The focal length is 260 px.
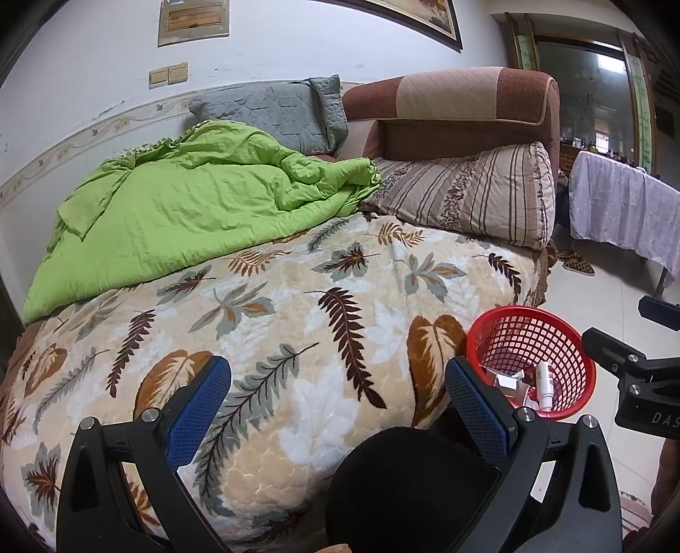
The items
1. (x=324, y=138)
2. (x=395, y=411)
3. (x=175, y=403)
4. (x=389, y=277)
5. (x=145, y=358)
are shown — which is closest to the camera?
(x=175, y=403)

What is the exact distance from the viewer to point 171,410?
0.219 feet

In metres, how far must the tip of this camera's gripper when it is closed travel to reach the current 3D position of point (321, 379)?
0.175

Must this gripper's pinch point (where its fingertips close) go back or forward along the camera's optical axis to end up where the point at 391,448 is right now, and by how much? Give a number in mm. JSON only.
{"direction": "forward", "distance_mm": 26}

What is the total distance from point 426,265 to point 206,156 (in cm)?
79.0

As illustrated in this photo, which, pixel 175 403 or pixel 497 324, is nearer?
pixel 175 403

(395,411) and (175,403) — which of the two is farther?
(395,411)

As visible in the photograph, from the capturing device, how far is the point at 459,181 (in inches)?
26.05

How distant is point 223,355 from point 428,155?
947 millimetres

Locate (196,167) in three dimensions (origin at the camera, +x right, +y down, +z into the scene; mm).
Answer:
(-488, -401, 743)

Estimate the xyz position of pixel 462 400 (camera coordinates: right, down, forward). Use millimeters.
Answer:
(50, 47, 89)

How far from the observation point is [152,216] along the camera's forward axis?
0.586 m

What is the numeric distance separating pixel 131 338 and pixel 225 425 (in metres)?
0.287

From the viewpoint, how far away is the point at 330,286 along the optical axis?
46.3cm

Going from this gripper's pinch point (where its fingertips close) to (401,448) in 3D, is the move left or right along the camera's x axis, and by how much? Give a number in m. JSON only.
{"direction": "right", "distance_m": 0.045}

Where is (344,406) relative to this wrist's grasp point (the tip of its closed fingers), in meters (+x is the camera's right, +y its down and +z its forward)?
(0.006, 0.098, 0.132)

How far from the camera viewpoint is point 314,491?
210 millimetres

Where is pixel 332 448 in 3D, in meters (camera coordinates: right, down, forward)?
(-0.006, 0.170, 0.231)

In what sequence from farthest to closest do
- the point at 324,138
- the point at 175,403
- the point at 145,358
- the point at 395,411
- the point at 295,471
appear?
the point at 324,138, the point at 145,358, the point at 395,411, the point at 295,471, the point at 175,403

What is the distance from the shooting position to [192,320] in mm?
407

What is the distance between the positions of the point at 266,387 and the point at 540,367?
1.323ft

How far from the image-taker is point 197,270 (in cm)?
57.8

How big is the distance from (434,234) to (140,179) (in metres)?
0.899

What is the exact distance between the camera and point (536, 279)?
514mm

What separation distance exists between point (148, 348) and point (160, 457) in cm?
40.1

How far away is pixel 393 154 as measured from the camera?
1013 millimetres

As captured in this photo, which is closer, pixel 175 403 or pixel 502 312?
pixel 175 403
